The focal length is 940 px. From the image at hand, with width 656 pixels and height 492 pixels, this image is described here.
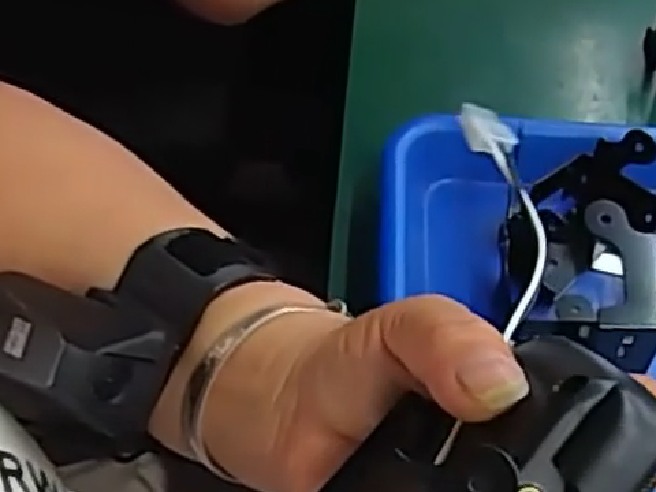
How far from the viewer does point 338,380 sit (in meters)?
0.258

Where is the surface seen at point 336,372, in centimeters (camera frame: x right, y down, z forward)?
(0.4, 3.5, 25.9)

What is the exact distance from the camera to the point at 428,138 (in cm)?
43.4

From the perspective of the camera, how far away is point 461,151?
43.5cm

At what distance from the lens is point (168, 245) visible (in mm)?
321

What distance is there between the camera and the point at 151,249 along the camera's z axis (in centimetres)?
32.2

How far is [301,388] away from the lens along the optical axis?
27.3 centimetres

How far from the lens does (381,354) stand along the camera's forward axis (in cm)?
24.7

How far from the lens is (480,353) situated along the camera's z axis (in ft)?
0.692

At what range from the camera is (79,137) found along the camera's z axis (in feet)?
1.236
